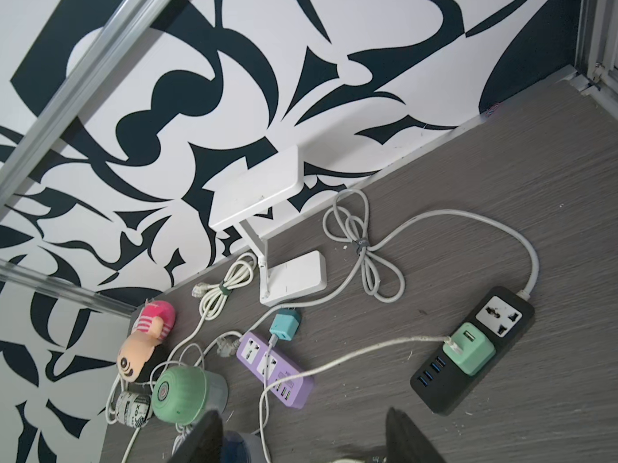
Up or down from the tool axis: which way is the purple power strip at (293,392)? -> down
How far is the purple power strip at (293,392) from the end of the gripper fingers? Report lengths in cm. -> 39.2
